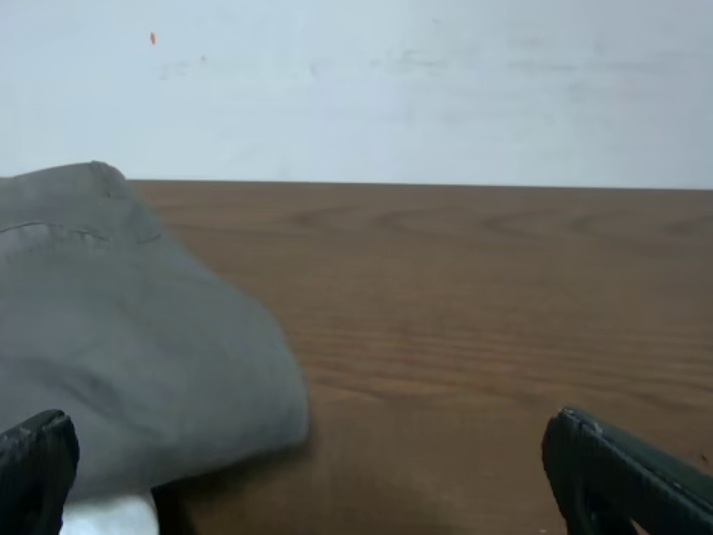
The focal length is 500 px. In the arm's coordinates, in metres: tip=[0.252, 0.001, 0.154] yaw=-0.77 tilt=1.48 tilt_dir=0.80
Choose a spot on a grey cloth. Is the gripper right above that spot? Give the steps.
Grey cloth: pixel (17, 299)
Spot straight below the gripper: below the image
Error right in the image ≈ -0.123 m
Error up in the image ≈ 0.105 m
Image right, in the arm's axes = (cos(yaw), sin(yaw)) = (cos(-0.77), sin(-0.77)) = (0.718, -0.696)
Image up, in the arm's axes = (-sin(yaw), cos(yaw)) = (0.696, 0.718)
Move = error right × image right + error up × image up = -0.123 × (0.718, -0.696) + 0.105 × (0.696, 0.718) = (-0.015, 0.161) m
Goal = tip + move = (0.252, 0.001) + (-0.015, 0.161) = (0.237, 0.162) m
Length of the move = √((-0.015)² + 0.161²) = 0.162 m
Lined up (within 0.02 m)? 0.162 ≥ 0.02, so no
